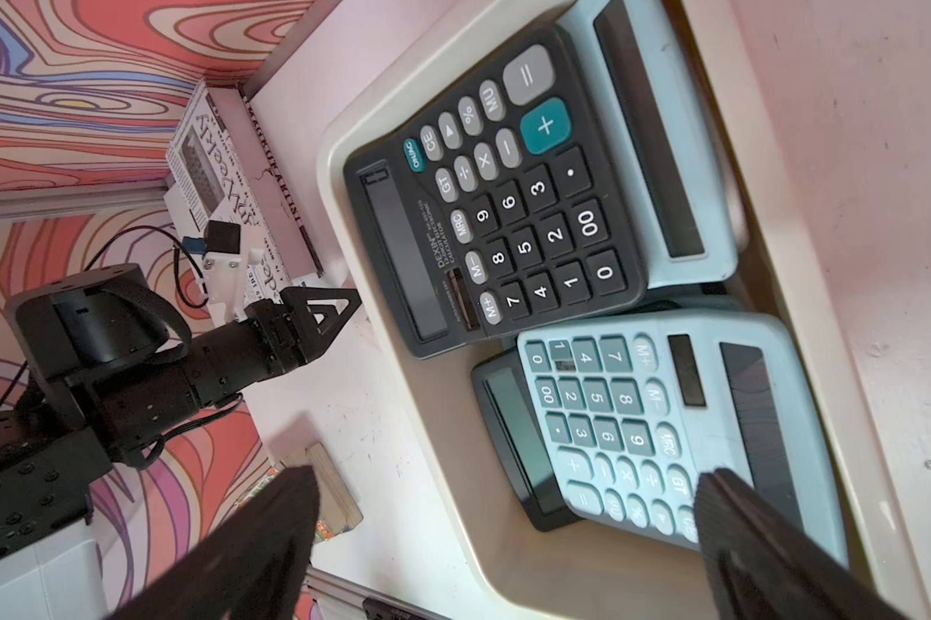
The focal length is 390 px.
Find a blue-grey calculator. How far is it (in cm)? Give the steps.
Pixel: (675, 394)
Opposite edges: (665, 311), (694, 548)
Size in pixels = sqrt((694 - 665)^2 + (548 - 311)^2) = 239 px
Real size ≈ 11.6 cm
Depth = focal length * real size / size in pixels = 390 * 11.6 / 239 = 18.9 cm
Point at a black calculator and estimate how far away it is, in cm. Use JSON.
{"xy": [483, 193], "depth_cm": 20.0}
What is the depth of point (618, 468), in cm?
21.7
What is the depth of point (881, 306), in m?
0.231
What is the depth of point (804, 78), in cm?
22.5
